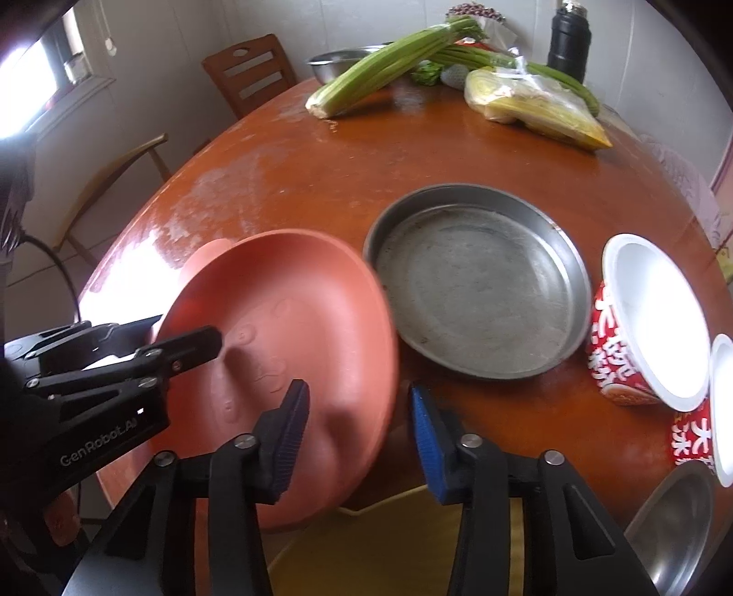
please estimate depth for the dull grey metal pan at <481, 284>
The dull grey metal pan at <481, 284> sits about 160 millimeters away.
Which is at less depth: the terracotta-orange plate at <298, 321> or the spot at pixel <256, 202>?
The closer one is the terracotta-orange plate at <298, 321>.
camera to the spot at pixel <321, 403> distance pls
Approximately 128 millimeters.
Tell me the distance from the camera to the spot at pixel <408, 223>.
About 182 millimeters from the camera.
